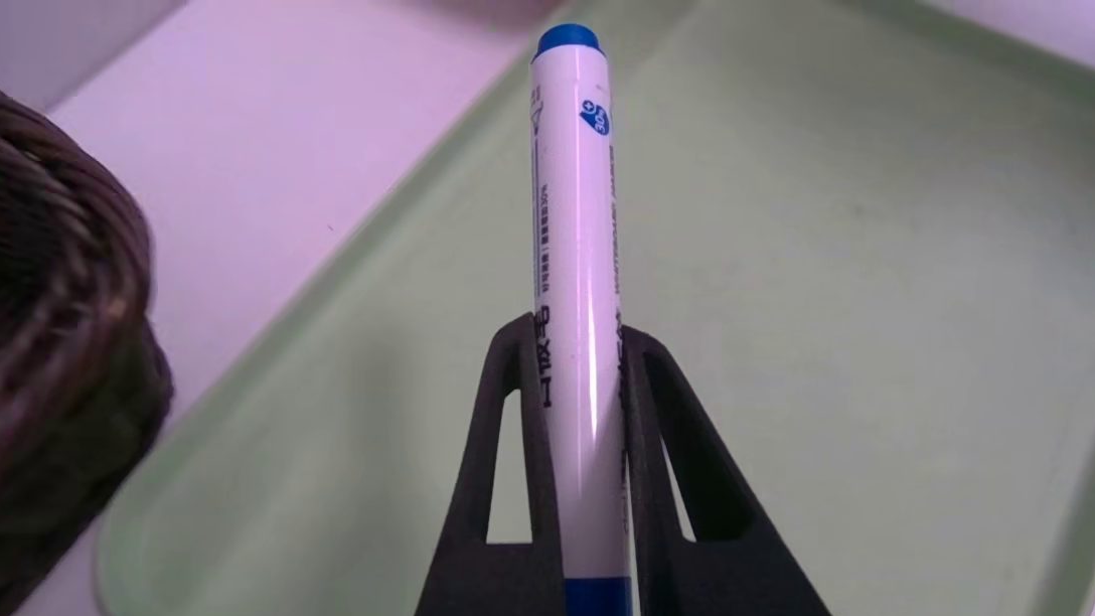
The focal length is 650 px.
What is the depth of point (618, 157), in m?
0.271
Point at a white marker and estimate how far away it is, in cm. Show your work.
Location: (575, 253)
Edges: (536, 343), (620, 338)
Span in the image = √((620 - 536)² + (343 - 338)²) = 84 px
Physical span ≈ 1.5 cm
Distance from the camera = focal length × physical span / span in the image = 650 × 1.5 / 84 = 11.6 cm
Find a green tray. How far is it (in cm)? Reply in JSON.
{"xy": [890, 301], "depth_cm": 24.2}
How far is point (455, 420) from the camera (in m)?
0.229
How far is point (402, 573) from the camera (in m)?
0.209
